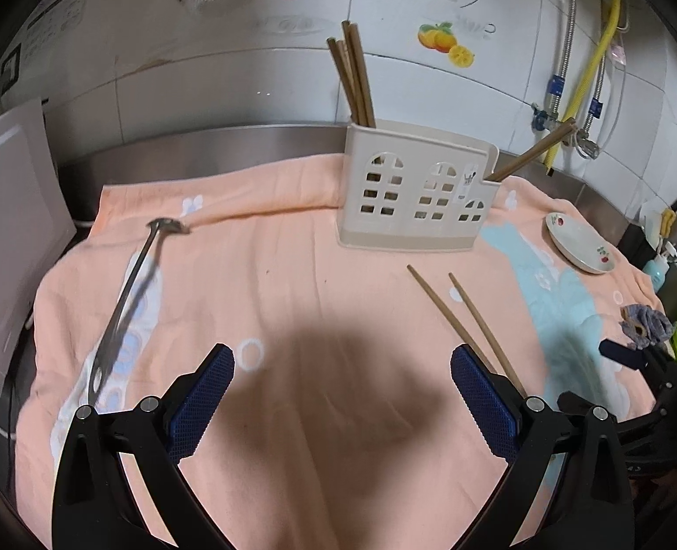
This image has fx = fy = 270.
Input: Next, the distance between the point at (302,393) and the metal ladle at pixel (115,316).
Output: 0.190 meters.
Input: how far apart the peach towel at pixel (287,267) and the point at (422,93)
Output: 0.312 meters.
Input: If you measured from the camera, would the point at (121,357) or the peach towel at pixel (287,267) be closer?
Output: The point at (121,357).
Input: what is distance between the point at (121,357) and the point at (247,129)
Output: 0.297 meters.
Input: Quick check: how far is the point at (568,201) from the point at (515,354)?
Output: 0.467 meters.
Input: I'm trying to figure out if the metal ladle at pixel (115,316) or the point at (515,354) is closer to the camera. Which?
Output: The metal ladle at pixel (115,316).
Input: Can you tell how far the point at (247,129) is from the camera?
Output: 0.295 meters.
Input: What's nearer the camera in this picture, the point at (150,175) or the point at (302,393)?
Output: The point at (302,393).
